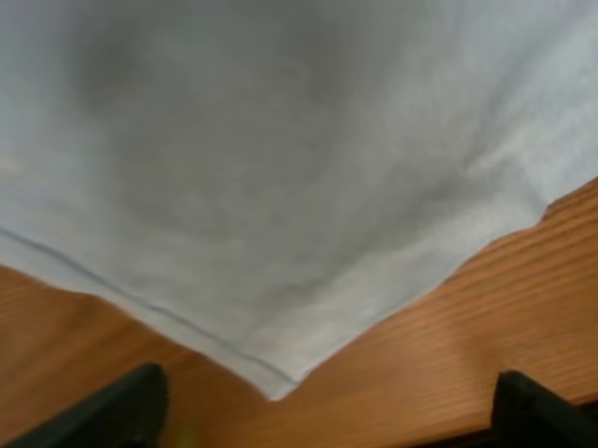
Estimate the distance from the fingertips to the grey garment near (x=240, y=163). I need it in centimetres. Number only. 7.7
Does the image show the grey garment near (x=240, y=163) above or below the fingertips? above
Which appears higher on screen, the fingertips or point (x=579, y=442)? the fingertips
